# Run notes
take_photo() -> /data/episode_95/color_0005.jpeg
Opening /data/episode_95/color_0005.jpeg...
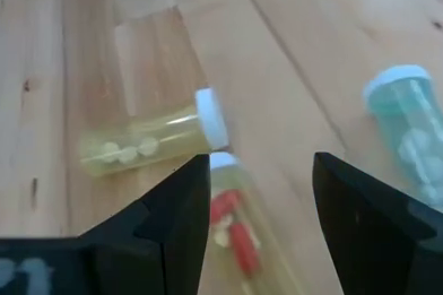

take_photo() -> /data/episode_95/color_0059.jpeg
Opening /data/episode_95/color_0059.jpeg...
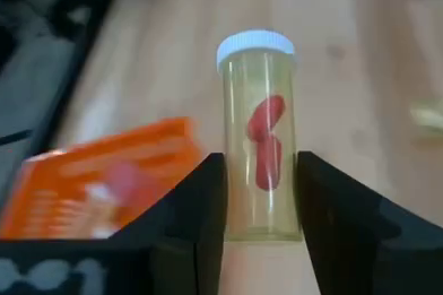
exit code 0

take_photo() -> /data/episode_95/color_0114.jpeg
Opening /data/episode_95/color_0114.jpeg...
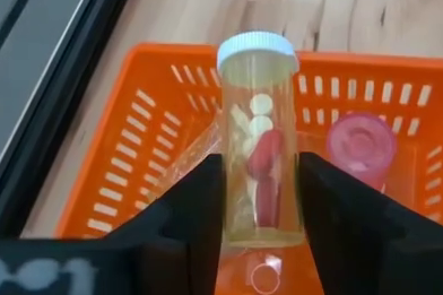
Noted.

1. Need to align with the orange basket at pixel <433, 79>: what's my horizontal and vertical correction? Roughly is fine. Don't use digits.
Six centimetres right, two centimetres up.
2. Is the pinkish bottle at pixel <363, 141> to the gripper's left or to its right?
Right.
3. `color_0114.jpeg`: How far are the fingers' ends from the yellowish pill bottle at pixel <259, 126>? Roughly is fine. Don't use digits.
Two centimetres.
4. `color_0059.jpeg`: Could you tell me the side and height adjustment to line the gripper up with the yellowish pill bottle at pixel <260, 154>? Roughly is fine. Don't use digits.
Zero centimetres left, one centimetre up.
